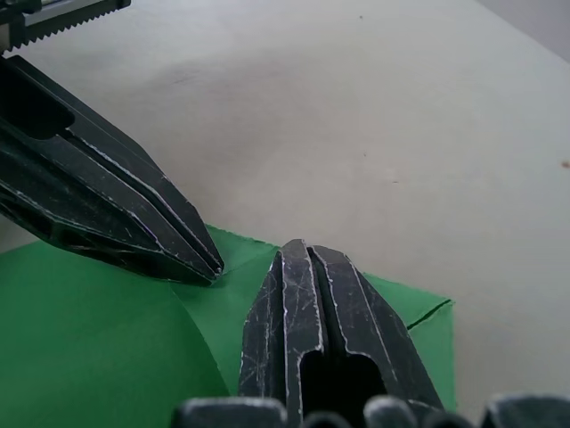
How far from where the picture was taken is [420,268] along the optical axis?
0.113m

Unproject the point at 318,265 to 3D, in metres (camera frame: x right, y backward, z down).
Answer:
(0.008, -0.081, 0.013)

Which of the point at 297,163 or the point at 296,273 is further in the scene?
the point at 297,163

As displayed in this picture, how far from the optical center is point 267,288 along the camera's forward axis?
0.077m

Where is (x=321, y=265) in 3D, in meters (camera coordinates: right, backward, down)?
(0.008, -0.080, 0.012)

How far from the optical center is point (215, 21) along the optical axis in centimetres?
19.4

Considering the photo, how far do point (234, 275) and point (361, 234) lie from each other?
4.6 centimetres

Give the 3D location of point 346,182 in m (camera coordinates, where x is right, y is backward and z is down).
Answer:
(0.023, -0.135, -0.011)

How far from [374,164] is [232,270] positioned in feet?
0.242

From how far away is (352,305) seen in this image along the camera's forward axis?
0.067 m

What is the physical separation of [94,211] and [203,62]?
0.117 m

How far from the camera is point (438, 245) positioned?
12.0cm

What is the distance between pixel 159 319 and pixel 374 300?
2.38 inches

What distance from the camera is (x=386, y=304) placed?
0.228 ft

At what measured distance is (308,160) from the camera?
0.140 meters

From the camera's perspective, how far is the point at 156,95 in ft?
0.522

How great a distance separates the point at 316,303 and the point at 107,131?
0.232 feet

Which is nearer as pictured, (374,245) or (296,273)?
(296,273)

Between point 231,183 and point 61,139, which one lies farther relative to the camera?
point 231,183

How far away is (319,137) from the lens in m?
0.148

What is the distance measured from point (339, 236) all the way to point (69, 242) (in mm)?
80
